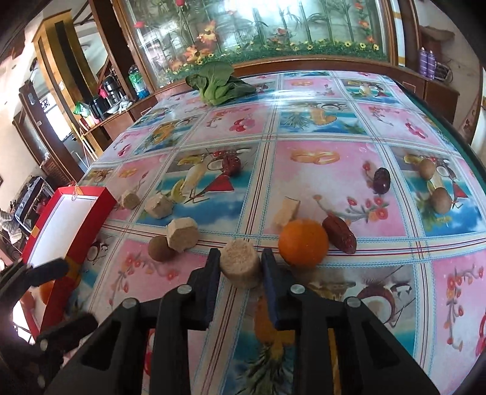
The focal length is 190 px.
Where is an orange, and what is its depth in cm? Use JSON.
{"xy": [302, 240], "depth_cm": 10.4}
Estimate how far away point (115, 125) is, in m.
1.252
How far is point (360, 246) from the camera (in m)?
0.113
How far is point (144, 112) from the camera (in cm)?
121.8
